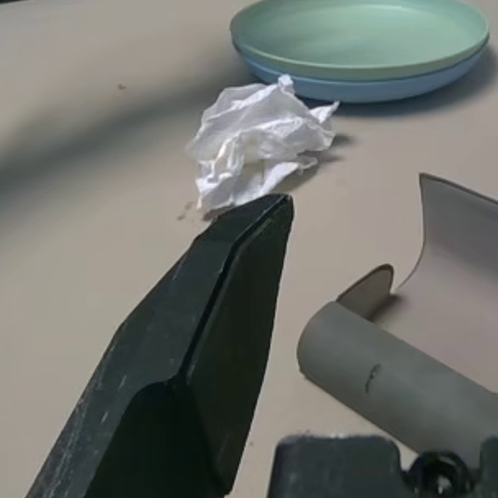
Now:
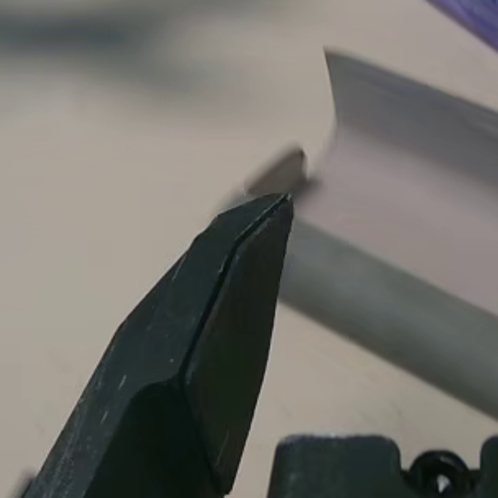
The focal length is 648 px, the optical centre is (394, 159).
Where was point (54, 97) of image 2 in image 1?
[162, 204]
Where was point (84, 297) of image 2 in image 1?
hidden
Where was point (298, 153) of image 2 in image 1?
[386, 267]
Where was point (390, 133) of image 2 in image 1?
[477, 254]
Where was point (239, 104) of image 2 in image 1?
[331, 220]
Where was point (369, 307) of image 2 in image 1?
[453, 424]
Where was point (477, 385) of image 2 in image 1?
out of view
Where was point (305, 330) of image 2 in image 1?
hidden
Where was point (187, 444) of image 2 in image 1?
on the gripper
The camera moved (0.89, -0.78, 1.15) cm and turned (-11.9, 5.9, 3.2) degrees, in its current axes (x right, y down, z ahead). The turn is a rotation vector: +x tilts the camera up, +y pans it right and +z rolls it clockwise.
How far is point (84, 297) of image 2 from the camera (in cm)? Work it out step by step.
In image 1: hidden, so can't triangulate
Depth by eye: about 23.3 cm
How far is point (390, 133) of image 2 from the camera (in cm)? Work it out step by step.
In image 1: (477, 254)
Lens distortion: small
Without the rotation = (477, 254) rotated by (11.9, -5.9, -3.2) degrees = (411, 116)
Shift in x = 411 - 390 = 21 px
Pixels from centre = 411 - 394 = 17 px
Depth = (focal length * move right - pixels from centre * move ahead) / shift = (648 * 0.89 - 17 * 1.15) / 21 = (576.72 - 19.55) / 21 = 557.17 / 21 = 26.5 cm
